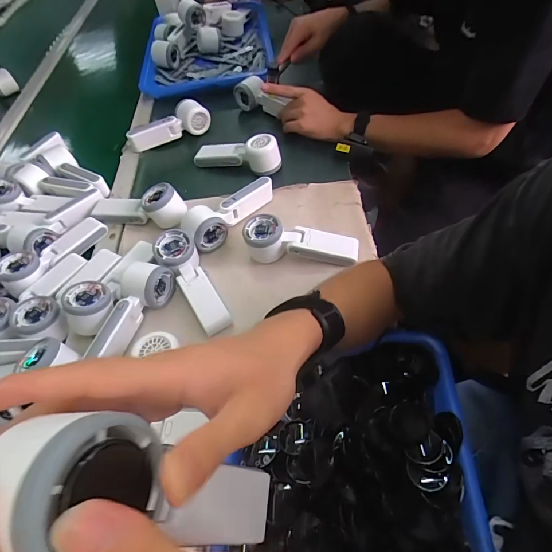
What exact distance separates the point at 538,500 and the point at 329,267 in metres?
0.346

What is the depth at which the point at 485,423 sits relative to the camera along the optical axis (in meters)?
0.442

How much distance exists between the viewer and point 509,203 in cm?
30.0

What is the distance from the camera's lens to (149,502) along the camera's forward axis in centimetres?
15.5

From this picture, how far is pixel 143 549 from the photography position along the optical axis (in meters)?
0.126

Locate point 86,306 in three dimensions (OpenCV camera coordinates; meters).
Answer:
(-0.243, 0.039, 0.472)

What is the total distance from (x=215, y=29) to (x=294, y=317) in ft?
3.128

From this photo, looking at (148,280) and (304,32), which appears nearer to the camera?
(148,280)

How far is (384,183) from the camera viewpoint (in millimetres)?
966

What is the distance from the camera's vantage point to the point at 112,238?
2.032 ft

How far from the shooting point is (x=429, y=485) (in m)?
0.337

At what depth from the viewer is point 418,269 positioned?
36.4 cm

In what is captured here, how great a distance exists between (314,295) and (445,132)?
0.482 metres

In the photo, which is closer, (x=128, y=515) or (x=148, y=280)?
(x=128, y=515)

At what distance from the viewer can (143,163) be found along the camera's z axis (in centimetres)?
73.3

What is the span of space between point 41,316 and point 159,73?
691mm

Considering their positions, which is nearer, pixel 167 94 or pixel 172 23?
pixel 167 94

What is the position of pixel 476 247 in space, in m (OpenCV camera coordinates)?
(0.180, -0.026, 0.324)

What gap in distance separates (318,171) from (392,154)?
14.1cm

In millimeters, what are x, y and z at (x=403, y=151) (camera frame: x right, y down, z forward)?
(235, -228, 667)

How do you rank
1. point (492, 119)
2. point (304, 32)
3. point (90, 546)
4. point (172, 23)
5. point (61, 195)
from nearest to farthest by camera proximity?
point (90, 546), point (492, 119), point (61, 195), point (304, 32), point (172, 23)

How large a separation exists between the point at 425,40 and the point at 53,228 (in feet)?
3.698

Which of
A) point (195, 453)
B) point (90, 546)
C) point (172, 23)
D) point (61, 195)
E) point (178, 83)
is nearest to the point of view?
point (90, 546)
